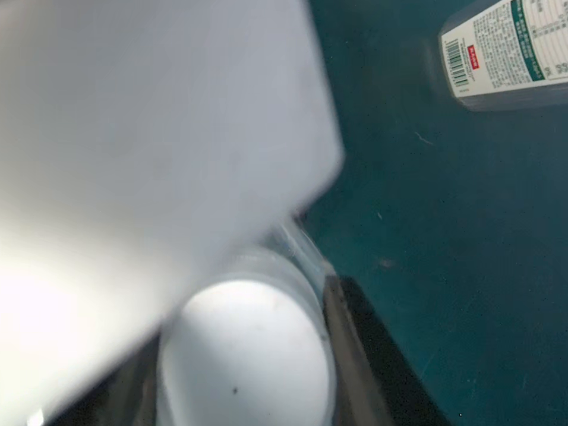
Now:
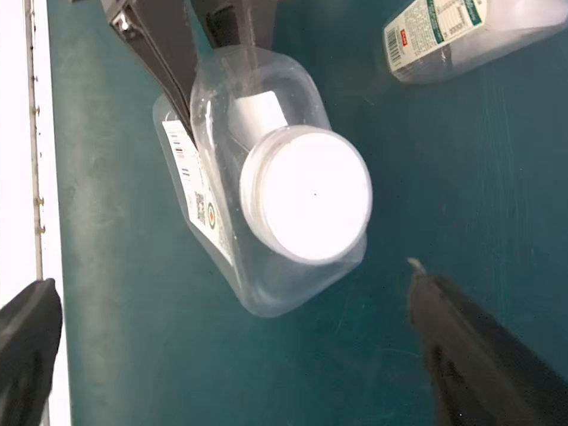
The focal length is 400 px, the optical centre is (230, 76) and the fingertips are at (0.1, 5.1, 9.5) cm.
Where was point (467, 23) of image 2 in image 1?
out of view
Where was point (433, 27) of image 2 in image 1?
[525, 55]
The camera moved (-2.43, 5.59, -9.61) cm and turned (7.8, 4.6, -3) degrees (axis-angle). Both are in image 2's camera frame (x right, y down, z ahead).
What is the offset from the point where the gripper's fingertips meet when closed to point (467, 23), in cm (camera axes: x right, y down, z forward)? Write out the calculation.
Same point in image 1: out of view, so can't triangulate
Depth by eye ≈ 25.1 cm
Right of the camera ≈ 14.9 cm
Down from the camera ≈ -3.1 cm
From the fingertips = (right, down, depth) - fingertips = (14.9, -3.1, 25.1) - (0.1, 5.1, 9.5) = (14.8, -8.2, 15.6) cm
Is that point where the fingertips would close? no
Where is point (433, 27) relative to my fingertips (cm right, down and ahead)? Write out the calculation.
Same point in image 1: (525, 55)
Lens distortion: small
With the camera's turn undone = (525, 55) rotated by (-7.8, -4.6, 3) degrees = (479, 123)
Shift in y = 123 - 27 = 96 px
Pixels from centre = 123 - 76 = 47 px
Depth = (focal length × move down - pixels from centre × move ahead) / shift = (400 × 5.59 - 47 × (-9.61)) / 96 = (2236 - (-451.67)) / 96 = 2687.67 / 96 = 28.0 cm
Right of the camera ≈ 14.2 cm
Down from the camera ≈ -3.2 cm
From the fingertips = (right, down, depth) - fingertips = (14.2, -3.2, 28.0) - (0.1, 5.1, 9.5) = (14.1, -8.3, 18.5) cm
Is that point where the fingertips would close? no
